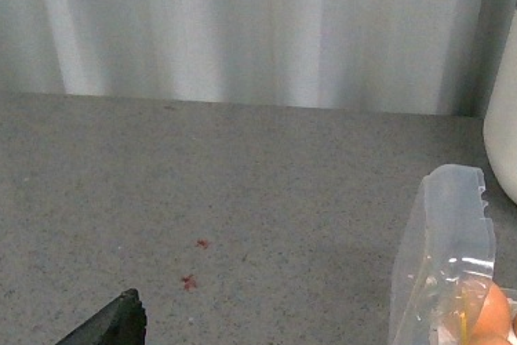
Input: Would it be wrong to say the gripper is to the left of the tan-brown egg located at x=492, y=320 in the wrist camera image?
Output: No.
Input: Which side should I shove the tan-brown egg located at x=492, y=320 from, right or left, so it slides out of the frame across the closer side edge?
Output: Left.
